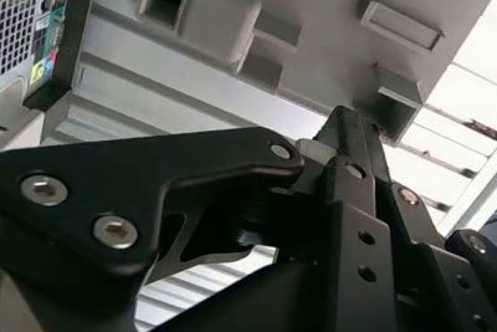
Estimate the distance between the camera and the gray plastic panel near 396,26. 333 millimeters
